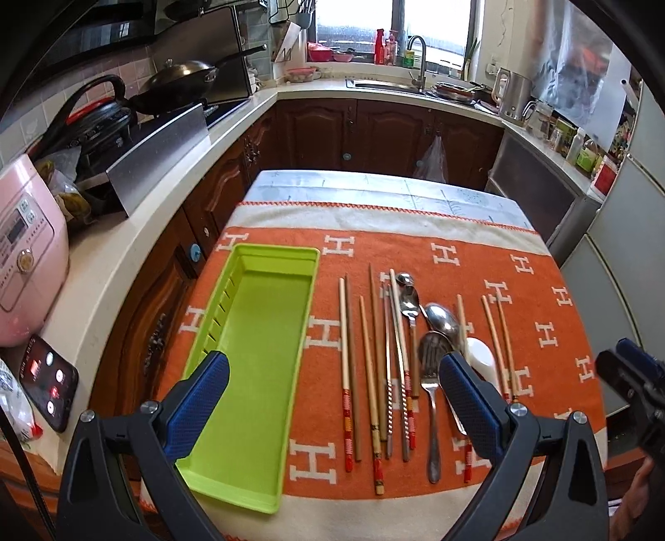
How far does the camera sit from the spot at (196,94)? 57.0 cm
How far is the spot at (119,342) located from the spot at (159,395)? 10.3 cm
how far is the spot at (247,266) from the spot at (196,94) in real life 69.9 cm
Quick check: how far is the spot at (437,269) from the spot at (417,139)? 95.2 cm
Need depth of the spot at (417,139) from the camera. 101.9 cm
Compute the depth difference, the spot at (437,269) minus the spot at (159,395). 13.1 cm
